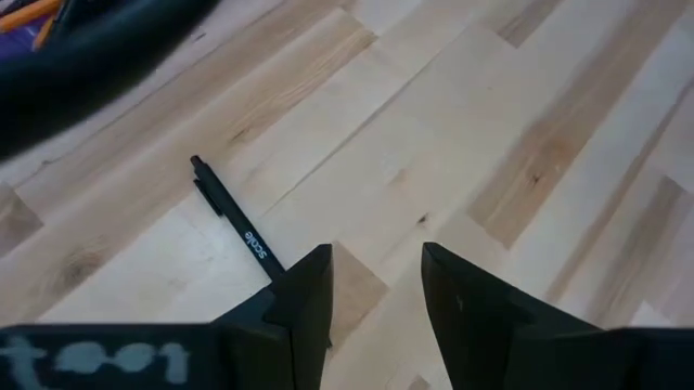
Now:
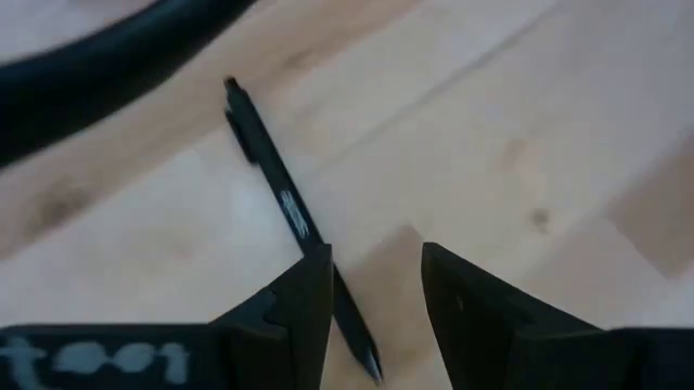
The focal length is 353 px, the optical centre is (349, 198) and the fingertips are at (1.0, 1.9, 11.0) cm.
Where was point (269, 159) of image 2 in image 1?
[232, 209]
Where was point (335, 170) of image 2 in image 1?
[281, 211]
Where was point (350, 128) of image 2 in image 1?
[287, 179]
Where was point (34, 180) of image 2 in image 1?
[53, 251]
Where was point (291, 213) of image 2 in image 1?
[254, 247]
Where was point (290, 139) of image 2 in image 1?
[244, 193]
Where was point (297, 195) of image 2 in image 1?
[257, 234]
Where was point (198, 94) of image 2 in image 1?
[173, 173]
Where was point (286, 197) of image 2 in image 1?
[249, 237]
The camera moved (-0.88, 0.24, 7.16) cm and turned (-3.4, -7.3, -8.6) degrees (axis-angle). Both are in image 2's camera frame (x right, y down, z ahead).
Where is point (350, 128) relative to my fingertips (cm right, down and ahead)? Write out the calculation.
Match in image 1: (287, 179)
Lens distortion: small
Corrected for the turn = (287, 179) rotated by (3.4, 7.3, 8.6) degrees = (337, 153)
Disparity in y = 153 - 128 = 25 px
Pixels from centre = 153 - 198 = -45 px
Depth = (focal length * move down - pixels from centre * move ahead) / disparity = (353 * 0.24 - (-45) * 7.16) / 25 = (84.72 - (-322.2)) / 25 = 406.92 / 25 = 16.3 cm
Right of the camera = (x - centre x) * depth / focal length = (350 - 349) * 16.3 / 353 = 0.0 cm
Down from the camera = (y - centre y) * depth / focal length = (128 - 198) * 16.3 / 353 = -3.2 cm
From the fingertips = (right, down, depth) - fingertips = (0.0, -3.2, 16.3) - (1.0, 1.9, 11.0) = (-1.0, -5.1, 5.3) cm
Is that point where the fingertips would close? no
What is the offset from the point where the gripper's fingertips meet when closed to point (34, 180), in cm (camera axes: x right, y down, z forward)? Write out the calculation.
Match in image 1: (53, 251)
Lens distortion: small
Corrected for the turn = (53, 251) rotated by (3.4, 7.3, 8.6) degrees = (121, 189)
Disparity in x = 121 - 34 = 87 px
Pixels from centre = 121 - 349 = -228 px
Depth = (focal length * move right - pixels from centre * move ahead) / disparity = (353 * (-0.88) - (-228) * 7.16) / 87 = (-310.64 - (-1632.48)) / 87 = 1321.84 / 87 = 15.2 cm
Right of the camera: about -13.8 cm
Down from the camera: about -0.8 cm
From the fingertips = (right, down, depth) - fingertips = (-13.8, -0.8, 15.2) - (1.0, 1.9, 11.0) = (-14.8, -2.7, 4.2) cm
Is that point where the fingertips would close? no
